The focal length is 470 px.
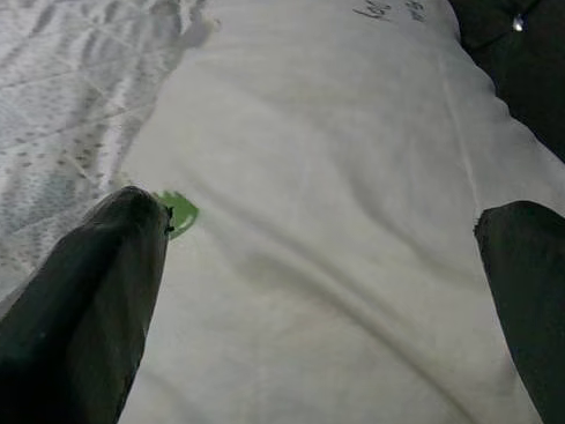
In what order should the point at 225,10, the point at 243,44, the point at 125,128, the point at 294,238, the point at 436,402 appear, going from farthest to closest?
the point at 125,128
the point at 225,10
the point at 243,44
the point at 294,238
the point at 436,402

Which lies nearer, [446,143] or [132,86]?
[446,143]

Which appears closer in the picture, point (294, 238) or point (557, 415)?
point (557, 415)

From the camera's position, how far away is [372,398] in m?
0.188

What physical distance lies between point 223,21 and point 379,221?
0.263 meters

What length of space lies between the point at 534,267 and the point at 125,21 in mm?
722

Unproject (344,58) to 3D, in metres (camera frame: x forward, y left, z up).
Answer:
(0.317, -0.042, 0.104)

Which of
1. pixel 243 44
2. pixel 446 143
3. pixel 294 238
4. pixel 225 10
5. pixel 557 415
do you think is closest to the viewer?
pixel 557 415

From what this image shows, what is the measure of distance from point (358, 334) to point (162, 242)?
118 mm

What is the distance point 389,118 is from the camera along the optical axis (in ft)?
0.891

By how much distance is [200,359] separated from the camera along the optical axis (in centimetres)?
20.4

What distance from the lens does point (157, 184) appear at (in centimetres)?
27.1

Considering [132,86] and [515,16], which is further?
[132,86]

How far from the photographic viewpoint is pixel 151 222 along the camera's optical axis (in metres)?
0.092

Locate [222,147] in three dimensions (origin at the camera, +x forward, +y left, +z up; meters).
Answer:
(0.268, 0.034, 0.037)

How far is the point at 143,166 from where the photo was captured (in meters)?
0.295

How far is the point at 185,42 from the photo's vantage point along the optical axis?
0.455m

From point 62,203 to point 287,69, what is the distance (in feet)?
0.779

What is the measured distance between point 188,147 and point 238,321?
11.8 cm

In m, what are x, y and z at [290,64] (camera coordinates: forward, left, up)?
(0.314, -0.006, 0.099)

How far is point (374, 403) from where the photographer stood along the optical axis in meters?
0.187

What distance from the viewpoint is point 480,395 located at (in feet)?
0.589

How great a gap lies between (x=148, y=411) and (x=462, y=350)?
0.130m
